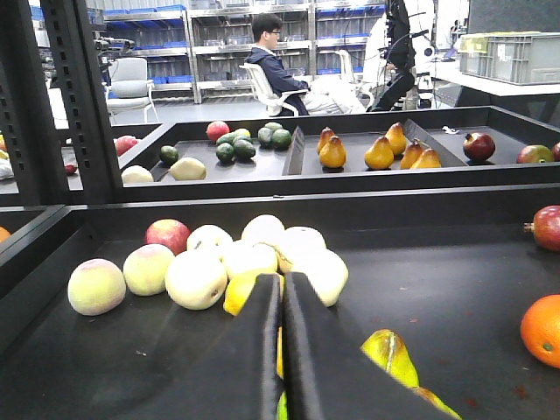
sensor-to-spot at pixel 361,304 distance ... 607 millimetres
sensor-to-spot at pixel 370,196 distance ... 808 millimetres
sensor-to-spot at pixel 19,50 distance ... 809 millimetres
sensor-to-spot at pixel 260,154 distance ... 1384 millimetres
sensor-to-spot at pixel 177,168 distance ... 1082 millimetres
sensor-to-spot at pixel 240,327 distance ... 87 millimetres
